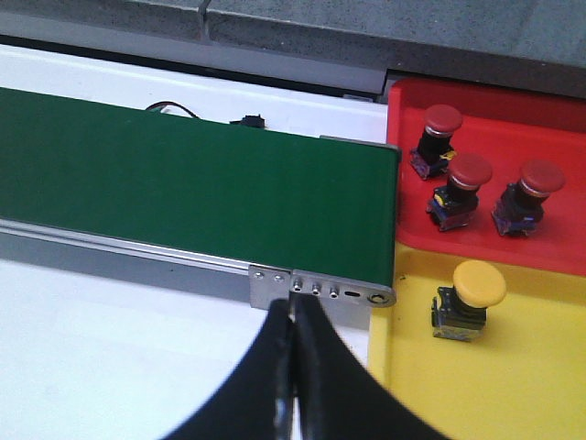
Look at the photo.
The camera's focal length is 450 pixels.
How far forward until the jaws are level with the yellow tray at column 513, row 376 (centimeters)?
20.1 centimeters along the approach axis.
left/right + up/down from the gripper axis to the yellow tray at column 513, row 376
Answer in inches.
Move 6.9 inches to the right and 7.3 inches down.
